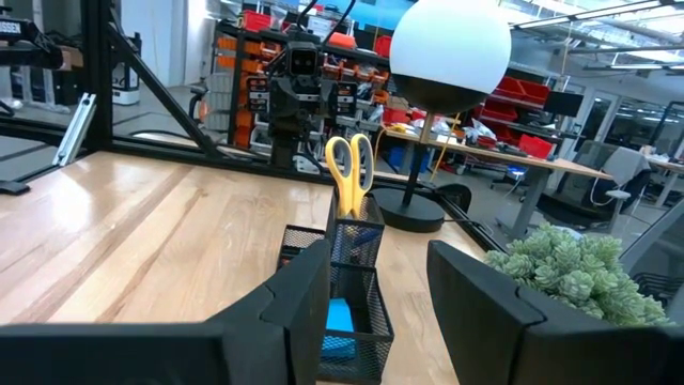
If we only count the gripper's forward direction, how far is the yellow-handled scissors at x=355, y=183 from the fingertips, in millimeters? 277
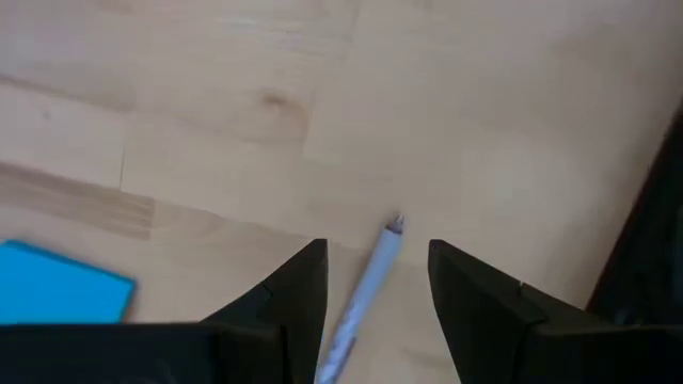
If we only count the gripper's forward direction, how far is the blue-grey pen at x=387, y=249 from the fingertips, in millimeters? 95
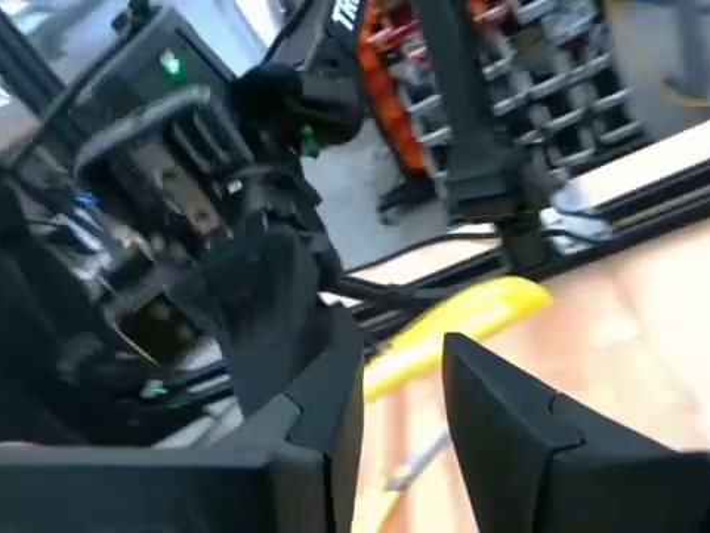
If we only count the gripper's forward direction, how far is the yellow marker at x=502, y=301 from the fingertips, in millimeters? 45
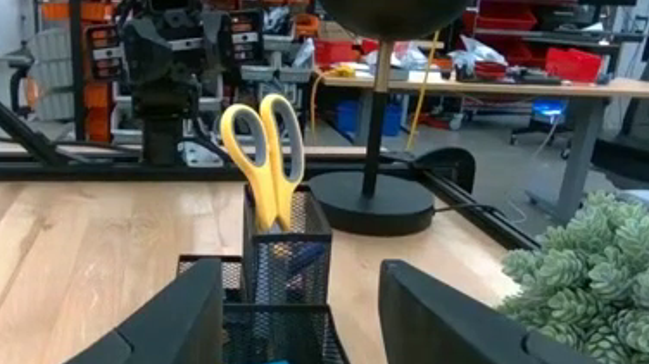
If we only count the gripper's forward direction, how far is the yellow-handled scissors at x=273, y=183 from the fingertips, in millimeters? 273
